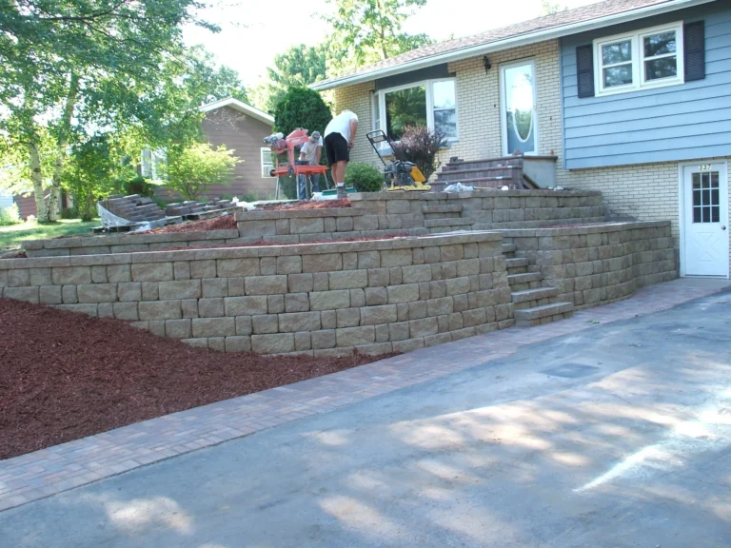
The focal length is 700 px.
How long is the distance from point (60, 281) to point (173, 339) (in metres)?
1.49

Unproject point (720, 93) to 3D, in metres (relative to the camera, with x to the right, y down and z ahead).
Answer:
(6.32, -3.22, 12.53)

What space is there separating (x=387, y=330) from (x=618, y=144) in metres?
8.00

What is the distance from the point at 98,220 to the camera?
60.9 ft

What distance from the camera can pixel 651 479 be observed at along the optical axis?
4332 millimetres

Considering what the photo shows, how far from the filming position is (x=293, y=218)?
380 inches

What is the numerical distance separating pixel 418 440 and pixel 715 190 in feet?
33.6

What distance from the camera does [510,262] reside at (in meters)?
10.4

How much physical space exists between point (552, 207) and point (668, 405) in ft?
24.8

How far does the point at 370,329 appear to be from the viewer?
837cm

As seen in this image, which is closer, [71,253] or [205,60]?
[71,253]

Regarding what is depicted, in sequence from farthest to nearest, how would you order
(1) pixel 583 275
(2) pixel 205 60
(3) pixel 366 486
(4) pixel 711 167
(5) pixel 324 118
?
(5) pixel 324 118
(2) pixel 205 60
(4) pixel 711 167
(1) pixel 583 275
(3) pixel 366 486

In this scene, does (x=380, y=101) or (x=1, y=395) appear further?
(x=380, y=101)

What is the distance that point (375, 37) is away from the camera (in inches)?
1411

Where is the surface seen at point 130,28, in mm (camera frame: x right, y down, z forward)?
(-4711, -4940, 14109)

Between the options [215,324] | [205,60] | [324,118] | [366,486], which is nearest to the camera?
[366,486]

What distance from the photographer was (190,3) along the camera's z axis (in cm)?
1385

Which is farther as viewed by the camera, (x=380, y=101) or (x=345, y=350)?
(x=380, y=101)

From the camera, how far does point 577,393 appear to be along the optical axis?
20.6 ft

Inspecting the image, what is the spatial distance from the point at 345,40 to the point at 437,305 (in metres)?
29.8

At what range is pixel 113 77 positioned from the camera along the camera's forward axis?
13680 millimetres

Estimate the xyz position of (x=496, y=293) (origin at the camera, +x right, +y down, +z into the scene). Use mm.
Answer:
(1774, 264, 9523)

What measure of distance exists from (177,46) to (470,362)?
10.7m
